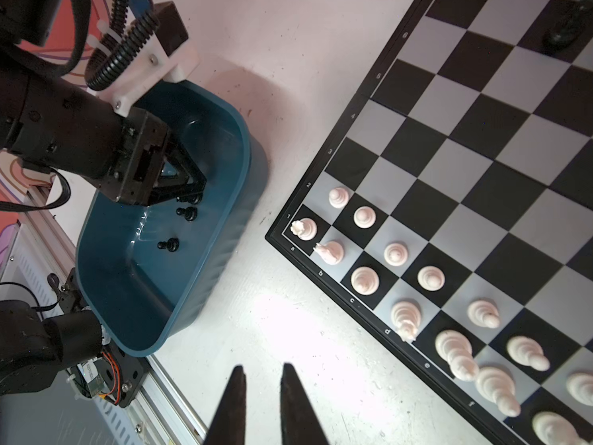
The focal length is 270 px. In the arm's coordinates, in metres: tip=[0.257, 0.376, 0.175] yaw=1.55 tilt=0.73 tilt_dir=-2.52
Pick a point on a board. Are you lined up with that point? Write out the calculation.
Board: pixel (490, 140)
Where the gripper would land if lowered straight down: (339, 306)
Offset right in the picture ≈ 0.106 m
Offset up in the picture ≈ 0.112 m
Picture right, in the arm's axes = (cos(yaw), sin(yaw)) = (cos(1.55), sin(1.55)) = (0.021, 1.000)
Picture up, in the arm's axes = (-sin(yaw), cos(yaw)) = (-1.000, 0.021)
Move = offset right · picture right + offset up · picture up = 0.106 · (0.021, 1.000) + 0.112 · (-1.000, 0.021) = (-0.110, 0.108) m
New position = tip + move = (0.257, 0.376) + (-0.110, 0.108) = (0.147, 0.484) m
Distance to move = √((-0.110)² + 0.108²) = 0.154 m
Lined up (within 0.02 m)? 0.154 ≥ 0.02, so no
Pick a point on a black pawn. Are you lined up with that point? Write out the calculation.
Black pawn: pixel (168, 244)
Where the gripper would land if lowered straight down: (339, 306)
Offset right in the picture ≈ -0.197 m
Offset up in the picture ≈ 0.052 m
Picture right, in the arm's axes = (cos(yaw), sin(yaw)) = (cos(1.55), sin(1.55)) = (0.021, 1.000)
Picture up, in the arm's axes = (-sin(yaw), cos(yaw)) = (-1.000, 0.021)
Move = offset right · picture right + offset up · picture up = -0.197 · (0.021, 1.000) + 0.052 · (-1.000, 0.021) = (-0.056, -0.196) m
New position = tip + move = (0.257, 0.376) + (-0.056, -0.196) = (0.201, 0.180) m
Distance to move = √((-0.056)² + (-0.196)²) = 0.204 m
Lined up (within 0.02 m)? 0.204 ≥ 0.02, so no
